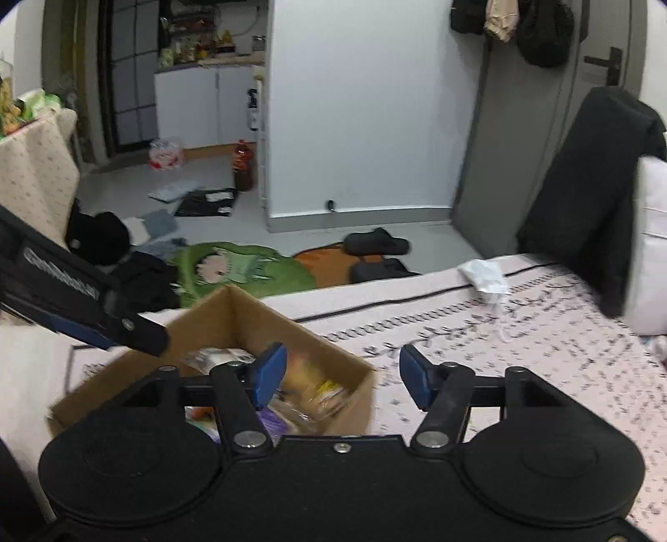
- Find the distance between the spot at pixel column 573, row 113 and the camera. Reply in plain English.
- The picture puts the spot at pixel column 573, row 113 at a depth of 752 millimetres.
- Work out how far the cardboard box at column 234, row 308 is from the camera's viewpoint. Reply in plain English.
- Along the camera's viewing axis, the cardboard box at column 234, row 308 is 282 millimetres out.
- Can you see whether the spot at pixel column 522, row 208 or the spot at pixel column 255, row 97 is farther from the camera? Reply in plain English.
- Of the pair the spot at pixel column 522, row 208 and the spot at pixel column 255, row 97, the one farther out is the spot at pixel column 255, row 97.
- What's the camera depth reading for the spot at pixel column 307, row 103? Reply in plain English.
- The camera sees the spot at pixel column 307, row 103 at a depth of 1090 millimetres.
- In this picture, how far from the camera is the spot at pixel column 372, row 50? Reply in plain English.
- The distance from the camera to the spot at pixel column 372, row 50 is 1002 millimetres.
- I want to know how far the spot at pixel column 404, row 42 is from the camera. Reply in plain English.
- The estimated depth of the spot at pixel column 404, row 42 from the camera is 1000 millimetres.
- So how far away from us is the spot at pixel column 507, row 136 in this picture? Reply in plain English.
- The range from the camera to the spot at pixel column 507, row 136 is 1109 millimetres.
